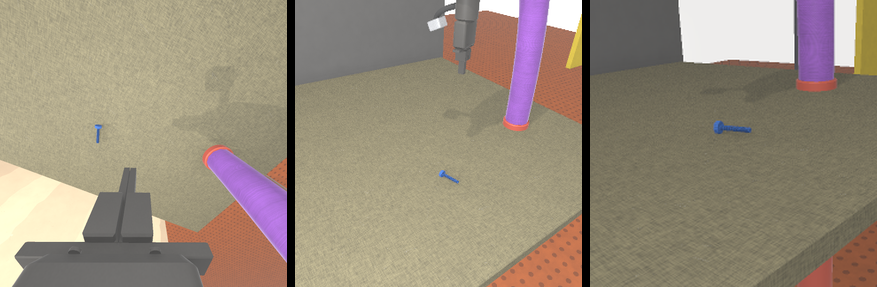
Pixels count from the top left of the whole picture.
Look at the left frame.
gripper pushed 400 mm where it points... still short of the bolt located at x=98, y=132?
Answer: no
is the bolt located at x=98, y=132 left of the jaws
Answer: yes
